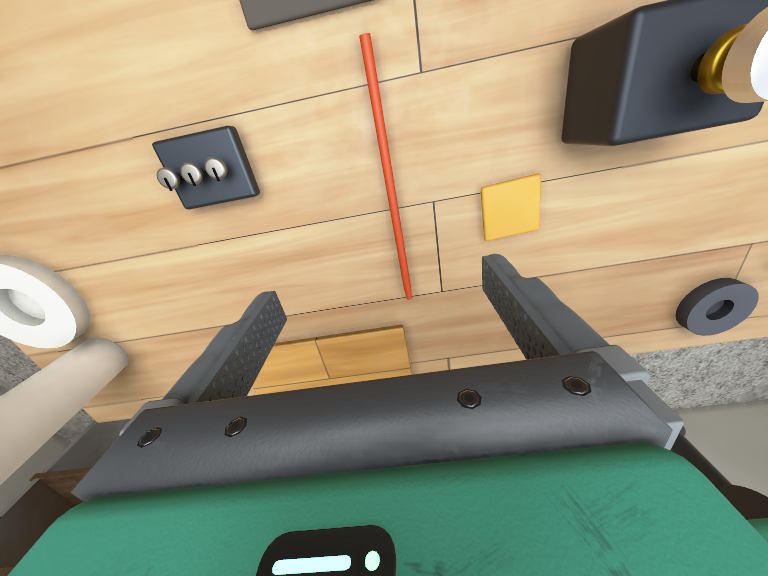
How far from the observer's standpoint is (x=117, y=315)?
46.1 cm

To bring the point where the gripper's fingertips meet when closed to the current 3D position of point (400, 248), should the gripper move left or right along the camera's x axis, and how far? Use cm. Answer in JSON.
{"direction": "right", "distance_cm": 2.6}

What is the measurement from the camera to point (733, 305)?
0.432 metres

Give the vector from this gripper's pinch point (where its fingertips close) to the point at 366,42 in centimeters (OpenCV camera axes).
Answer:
(-1.5, -25.1, 13.2)

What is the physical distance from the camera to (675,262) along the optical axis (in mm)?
415

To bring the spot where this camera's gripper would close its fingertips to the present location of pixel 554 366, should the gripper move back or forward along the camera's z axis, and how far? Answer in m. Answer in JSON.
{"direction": "back", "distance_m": 0.093}

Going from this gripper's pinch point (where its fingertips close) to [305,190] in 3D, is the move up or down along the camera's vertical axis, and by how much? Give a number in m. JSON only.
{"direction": "up", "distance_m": 0.128}

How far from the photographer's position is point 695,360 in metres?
1.545

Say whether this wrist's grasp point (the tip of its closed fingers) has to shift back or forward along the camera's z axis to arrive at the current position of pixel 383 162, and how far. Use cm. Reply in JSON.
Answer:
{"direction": "forward", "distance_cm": 18.7}

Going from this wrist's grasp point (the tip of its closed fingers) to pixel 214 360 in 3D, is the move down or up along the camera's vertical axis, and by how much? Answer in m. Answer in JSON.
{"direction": "down", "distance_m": 0.026}

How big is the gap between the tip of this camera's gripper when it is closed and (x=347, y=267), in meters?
0.273

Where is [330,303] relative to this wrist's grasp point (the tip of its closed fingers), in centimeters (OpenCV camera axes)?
(-8.3, 2.4, 29.7)

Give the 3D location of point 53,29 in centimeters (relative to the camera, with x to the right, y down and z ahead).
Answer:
(-34.2, -26.7, 28.9)

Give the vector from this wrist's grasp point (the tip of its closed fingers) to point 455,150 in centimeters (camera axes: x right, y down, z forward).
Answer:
(9.1, -16.9, 19.0)

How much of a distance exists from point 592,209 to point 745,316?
1.071ft

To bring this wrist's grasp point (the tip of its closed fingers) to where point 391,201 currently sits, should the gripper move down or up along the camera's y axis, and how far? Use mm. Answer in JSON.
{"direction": "up", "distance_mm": 113}

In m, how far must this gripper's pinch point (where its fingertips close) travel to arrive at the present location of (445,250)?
0.275

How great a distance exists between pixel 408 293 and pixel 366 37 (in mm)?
304

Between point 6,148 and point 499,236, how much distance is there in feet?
2.071

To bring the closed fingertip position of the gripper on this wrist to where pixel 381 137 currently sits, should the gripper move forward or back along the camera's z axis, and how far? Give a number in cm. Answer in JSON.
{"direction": "forward", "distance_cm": 17.3}
